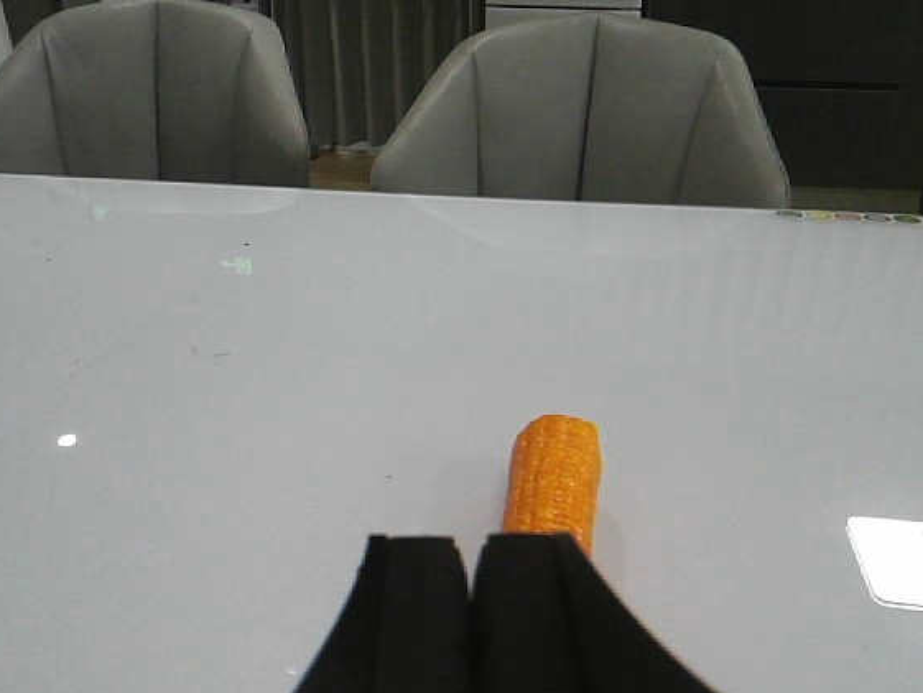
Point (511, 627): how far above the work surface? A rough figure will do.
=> Its height is 18 cm.
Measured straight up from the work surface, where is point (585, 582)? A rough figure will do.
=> It's 18 cm up.
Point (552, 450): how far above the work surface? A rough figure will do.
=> It's 4 cm up.
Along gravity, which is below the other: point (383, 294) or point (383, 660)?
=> Point (383, 294) is lower.
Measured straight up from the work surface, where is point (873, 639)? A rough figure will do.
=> It's 0 cm up.
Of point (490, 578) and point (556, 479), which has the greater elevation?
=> Point (490, 578) is higher.
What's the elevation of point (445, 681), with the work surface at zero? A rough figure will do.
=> Its height is 18 cm.
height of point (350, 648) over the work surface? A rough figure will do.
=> It's 18 cm up.
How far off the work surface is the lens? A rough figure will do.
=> It's 25 cm up.
